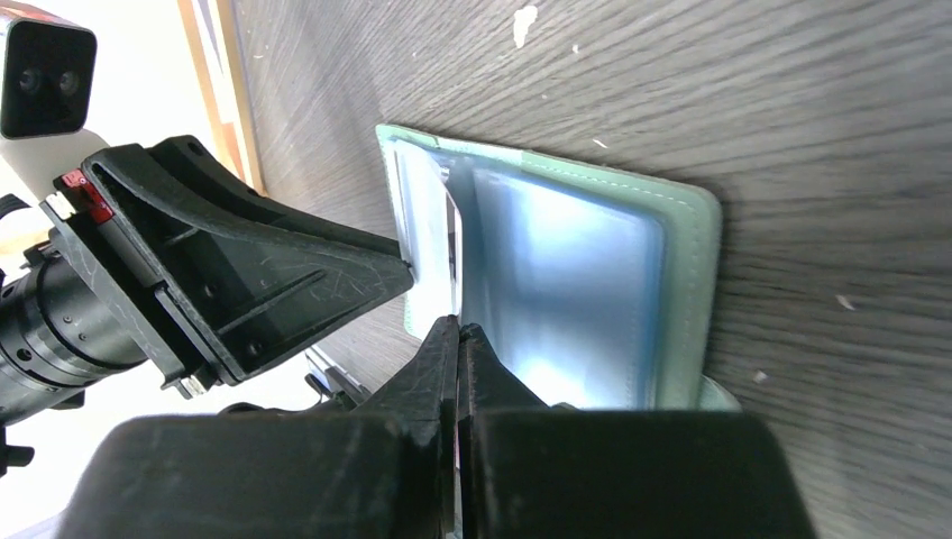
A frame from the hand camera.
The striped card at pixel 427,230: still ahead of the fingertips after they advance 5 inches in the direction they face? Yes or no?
No.
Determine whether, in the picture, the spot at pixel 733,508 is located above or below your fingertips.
Below.
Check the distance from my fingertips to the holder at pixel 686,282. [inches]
2.8
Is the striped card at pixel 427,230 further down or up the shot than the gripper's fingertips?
Up.
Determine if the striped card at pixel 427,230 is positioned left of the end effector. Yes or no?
Yes.
